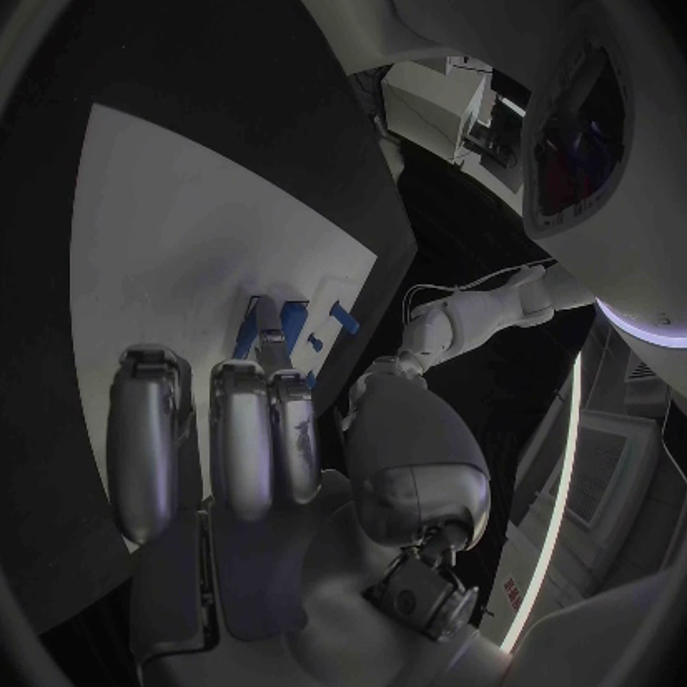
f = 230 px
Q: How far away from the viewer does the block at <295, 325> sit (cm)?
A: 20 centimeters
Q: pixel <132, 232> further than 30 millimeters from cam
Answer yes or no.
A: yes
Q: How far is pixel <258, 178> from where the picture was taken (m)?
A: 0.12 meters
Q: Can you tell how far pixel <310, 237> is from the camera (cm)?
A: 20 centimeters
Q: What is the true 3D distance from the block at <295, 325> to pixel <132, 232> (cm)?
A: 14 centimeters
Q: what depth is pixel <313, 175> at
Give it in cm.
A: 16 centimeters
